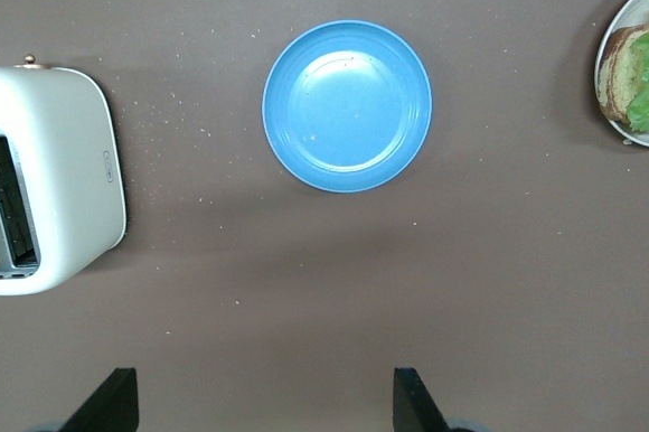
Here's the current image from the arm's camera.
Pick the nearer of the blue plate and the toaster. -> The toaster.
